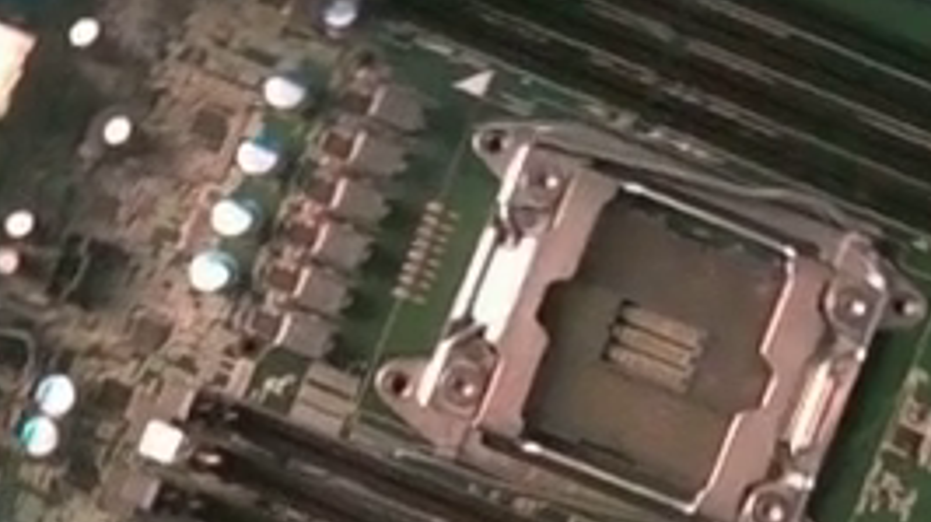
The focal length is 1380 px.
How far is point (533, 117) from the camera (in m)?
0.298
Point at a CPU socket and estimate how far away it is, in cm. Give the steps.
Pixel: (663, 331)
Edge pixels: (469, 274), (847, 402)
Size in pixels = sqrt((847 - 469)^2 + (402 - 274)^2) = 399 px
Real size ≈ 8.4 cm
Depth = focal length * real size / size in pixels = 1380 * 8.4 / 399 = 29.1 cm
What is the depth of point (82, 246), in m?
0.287
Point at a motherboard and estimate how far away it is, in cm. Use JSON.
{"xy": [568, 348], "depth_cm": 29.4}
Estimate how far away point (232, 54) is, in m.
0.299
